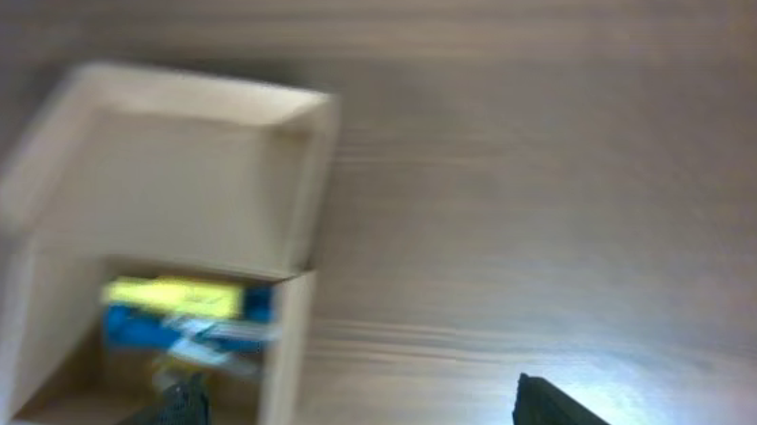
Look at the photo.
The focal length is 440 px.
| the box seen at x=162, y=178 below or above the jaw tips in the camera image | Above. |
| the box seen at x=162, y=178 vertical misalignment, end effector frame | Down: 27 mm. |
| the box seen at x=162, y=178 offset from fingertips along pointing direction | 245 mm. |
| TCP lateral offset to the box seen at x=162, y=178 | Left: 155 mm. |
